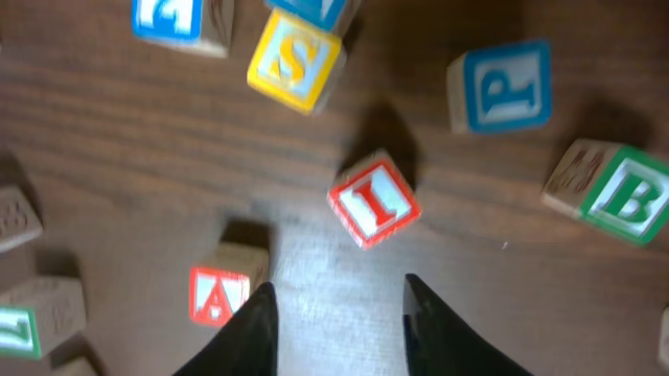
For the blue block at (165, 19) to stay on its side of the gripper but get farther away, must it move left or right in the camera's view?
A) left B) right

A

With zero at the image's left edge, would a horizontal ruler reading at the yellow cube at (298, 61) exceed one at the blue block at (165, 19)?
A) no B) yes

B

If the photo were rotated 90 degrees clockwise, which would be further left: the red-edged block at (220, 286) or the blue block at (165, 19)?
A) the red-edged block B) the blue block

A

Suppose the gripper picks items starting from the bottom of the frame and working up. Which of the red-edged block at (220, 286) or the blue block at (165, 19) does it pick second?
A) the red-edged block B) the blue block

B

Which of right or left would make the claim 'the red-edged block at (220, 286) isn't on the gripper's ___' a lie, judging by the camera view?
A) left B) right

A

